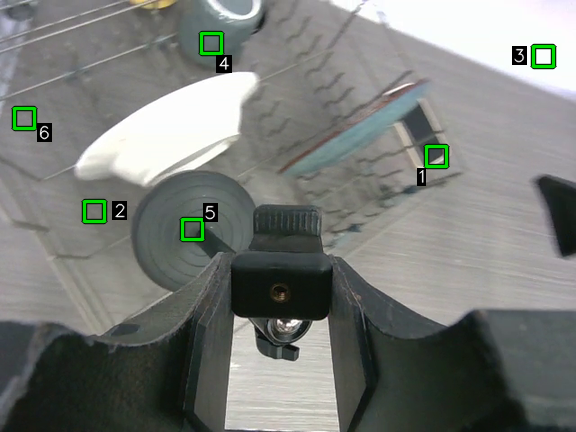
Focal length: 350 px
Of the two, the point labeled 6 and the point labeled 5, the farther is the point labeled 6.
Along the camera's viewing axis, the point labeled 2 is 464 millimetres out.
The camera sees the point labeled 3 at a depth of 730 millimetres.
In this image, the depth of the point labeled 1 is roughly 642 millimetres.
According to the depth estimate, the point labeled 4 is 441 millimetres from the camera.
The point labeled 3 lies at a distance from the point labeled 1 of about 356 millimetres.
